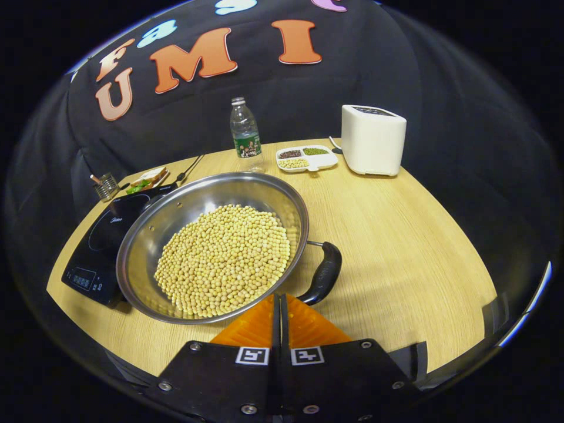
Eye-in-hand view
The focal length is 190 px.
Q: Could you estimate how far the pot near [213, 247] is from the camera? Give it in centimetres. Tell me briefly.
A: The distance from the camera to the pot near [213, 247] is 25.3 centimetres.
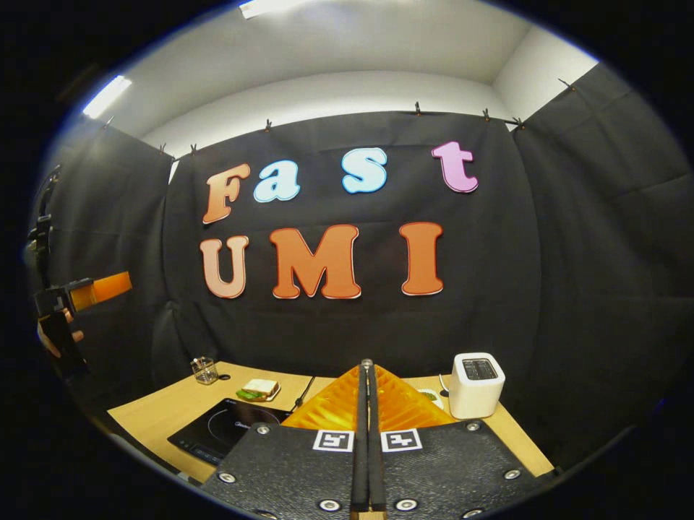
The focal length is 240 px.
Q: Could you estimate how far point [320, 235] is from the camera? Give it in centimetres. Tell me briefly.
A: The distance from the camera to point [320, 235] is 86.7 centimetres.
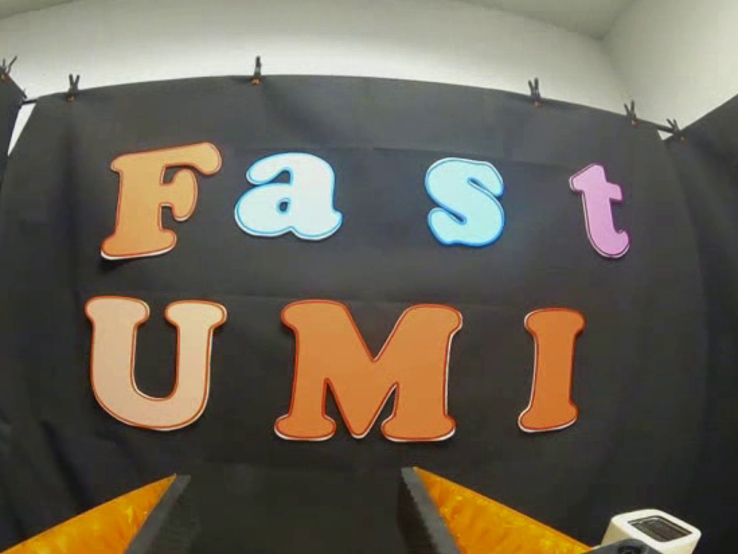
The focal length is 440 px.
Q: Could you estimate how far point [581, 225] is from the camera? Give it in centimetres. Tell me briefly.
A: The distance from the camera to point [581, 225] is 96.8 centimetres.
